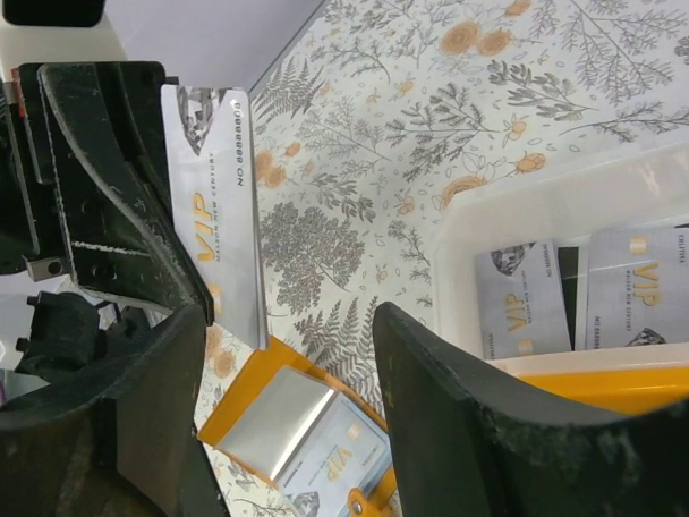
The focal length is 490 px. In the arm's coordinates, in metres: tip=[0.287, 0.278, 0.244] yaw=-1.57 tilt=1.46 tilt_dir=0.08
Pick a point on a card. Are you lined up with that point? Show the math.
Card: at (525, 330)
Where the gripper would land, going straight down: (523, 433)
Offset right in the picture ≈ 0.017 m
Offset up in the picture ≈ 0.063 m
Picture right, in the arm's axes = (cos(yaw), sin(yaw)) = (cos(-1.57), sin(-1.57)) = (0.001, -1.000)
Picture up, in the arm's axes = (-sin(yaw), cos(yaw)) = (1.000, 0.001)
Move = offset right × picture right + offset up × picture up = 0.017 × (0.001, -1.000) + 0.063 × (1.000, 0.001) = (0.063, -0.017) m
New position = tip + move = (0.287, 0.278) + (0.063, -0.017) = (0.350, 0.261) m
Distance to move = √(0.063² + (-0.017)²) = 0.065 m
Lined up (within 0.02 m)? 0.065 ≥ 0.02, so no
